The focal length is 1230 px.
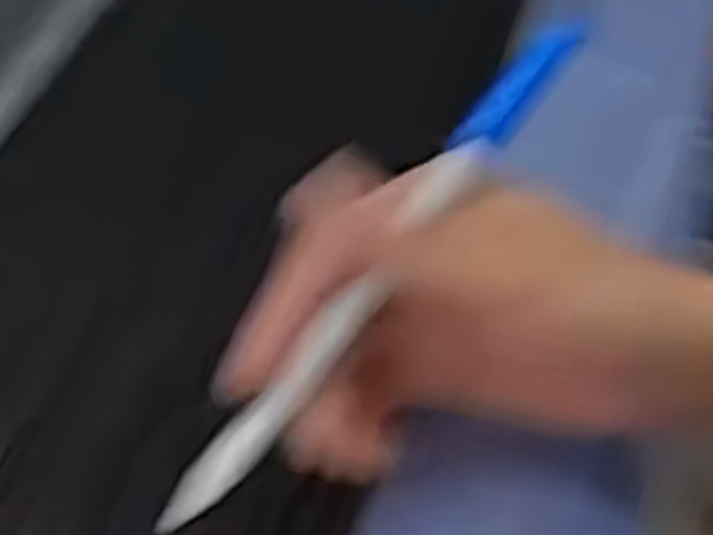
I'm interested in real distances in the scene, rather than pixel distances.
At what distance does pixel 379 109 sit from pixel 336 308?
39.4 centimetres

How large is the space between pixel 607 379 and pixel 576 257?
0.126ft

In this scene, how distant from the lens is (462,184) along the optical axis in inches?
13.16

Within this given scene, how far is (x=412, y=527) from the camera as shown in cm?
38.2

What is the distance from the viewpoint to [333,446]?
0.34 metres

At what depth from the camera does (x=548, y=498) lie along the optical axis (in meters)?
0.38

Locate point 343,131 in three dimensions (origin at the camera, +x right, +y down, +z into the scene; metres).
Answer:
(-0.006, -0.078, 0.722)

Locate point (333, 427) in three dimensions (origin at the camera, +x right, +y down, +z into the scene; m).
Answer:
(-0.006, 0.044, 0.335)

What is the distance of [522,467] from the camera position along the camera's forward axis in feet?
1.25

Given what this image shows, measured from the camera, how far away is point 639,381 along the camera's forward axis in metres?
0.35

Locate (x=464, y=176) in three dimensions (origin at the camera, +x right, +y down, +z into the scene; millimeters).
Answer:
(30, -25, 335)

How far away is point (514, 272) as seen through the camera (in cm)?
33.1

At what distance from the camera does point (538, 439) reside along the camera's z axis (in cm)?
37.9

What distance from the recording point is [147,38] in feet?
2.23
